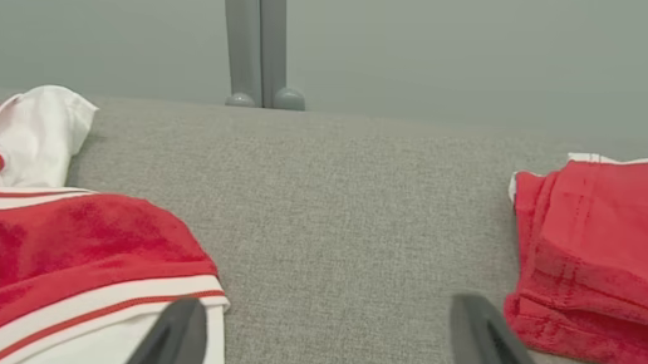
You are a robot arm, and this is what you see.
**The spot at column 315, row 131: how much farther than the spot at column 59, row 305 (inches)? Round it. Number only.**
8

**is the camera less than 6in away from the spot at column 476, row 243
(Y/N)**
N

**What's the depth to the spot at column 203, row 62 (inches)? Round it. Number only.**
30

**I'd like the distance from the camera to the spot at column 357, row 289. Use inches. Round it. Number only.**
11

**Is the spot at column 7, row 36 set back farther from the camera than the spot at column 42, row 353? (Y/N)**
Y

